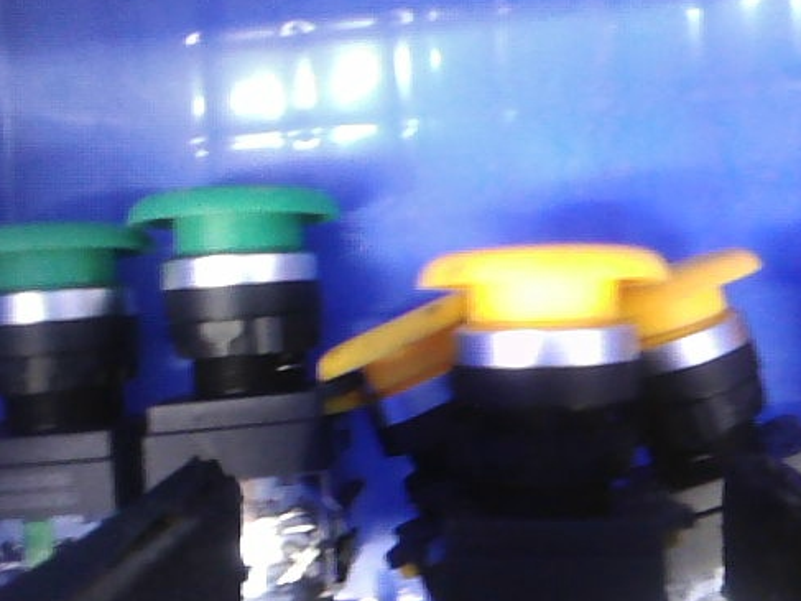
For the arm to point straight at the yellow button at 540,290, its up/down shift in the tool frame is 3.6 cm up.
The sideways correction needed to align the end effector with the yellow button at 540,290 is 1 centimetre right.
